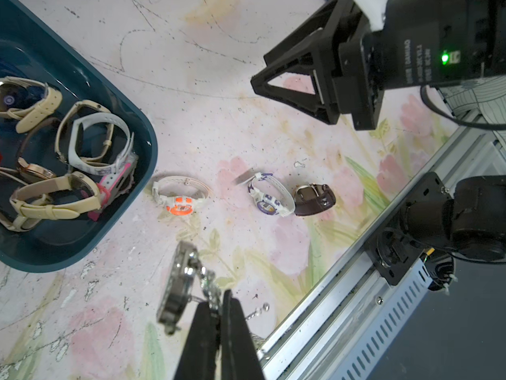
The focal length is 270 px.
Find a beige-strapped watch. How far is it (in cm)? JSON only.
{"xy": [41, 109], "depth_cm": 25.4}
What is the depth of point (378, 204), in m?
0.428
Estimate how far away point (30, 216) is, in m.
0.240
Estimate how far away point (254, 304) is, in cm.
33.6
